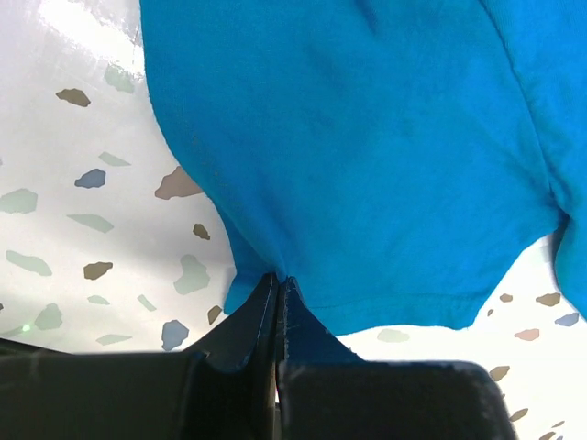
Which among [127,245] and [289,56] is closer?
[289,56]

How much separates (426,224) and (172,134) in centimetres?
11.3

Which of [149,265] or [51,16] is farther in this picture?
[149,265]

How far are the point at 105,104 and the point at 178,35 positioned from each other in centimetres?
3.2

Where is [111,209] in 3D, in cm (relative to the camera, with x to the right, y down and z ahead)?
(-6.9, -0.5, 13.0)

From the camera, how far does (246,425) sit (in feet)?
0.194

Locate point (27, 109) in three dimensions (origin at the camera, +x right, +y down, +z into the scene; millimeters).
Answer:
(-83, -35, 108)

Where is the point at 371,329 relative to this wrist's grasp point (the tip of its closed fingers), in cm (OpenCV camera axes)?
(4.7, 3.3, 4.5)

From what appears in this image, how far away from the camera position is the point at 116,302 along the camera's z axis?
0.153 metres

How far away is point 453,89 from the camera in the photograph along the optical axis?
0.130 m

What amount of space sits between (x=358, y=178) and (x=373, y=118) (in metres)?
0.024

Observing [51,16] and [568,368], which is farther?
[568,368]

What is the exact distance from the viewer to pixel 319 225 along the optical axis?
15.3 centimetres

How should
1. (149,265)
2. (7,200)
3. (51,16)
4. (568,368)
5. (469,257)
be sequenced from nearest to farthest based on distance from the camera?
(51,16)
(7,200)
(149,265)
(469,257)
(568,368)

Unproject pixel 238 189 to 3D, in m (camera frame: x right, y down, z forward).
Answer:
(-0.023, -0.013, 0.135)

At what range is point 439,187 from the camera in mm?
153

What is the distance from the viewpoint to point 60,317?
0.153 m

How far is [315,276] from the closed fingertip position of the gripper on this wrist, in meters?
0.025

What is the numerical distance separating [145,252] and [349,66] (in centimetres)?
10.4

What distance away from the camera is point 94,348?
166 millimetres

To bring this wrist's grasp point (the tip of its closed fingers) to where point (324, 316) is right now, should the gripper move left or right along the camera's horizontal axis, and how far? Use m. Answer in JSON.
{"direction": "right", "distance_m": 0.021}

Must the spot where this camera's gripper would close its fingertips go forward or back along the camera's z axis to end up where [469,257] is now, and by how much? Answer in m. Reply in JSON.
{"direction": "forward", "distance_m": 0.029}

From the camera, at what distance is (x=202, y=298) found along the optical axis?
0.527 feet

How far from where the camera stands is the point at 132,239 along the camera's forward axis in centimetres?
13.8

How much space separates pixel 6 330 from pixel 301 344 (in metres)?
0.146

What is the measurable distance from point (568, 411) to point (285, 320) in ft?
1.101

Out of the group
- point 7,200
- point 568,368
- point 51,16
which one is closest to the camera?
point 51,16
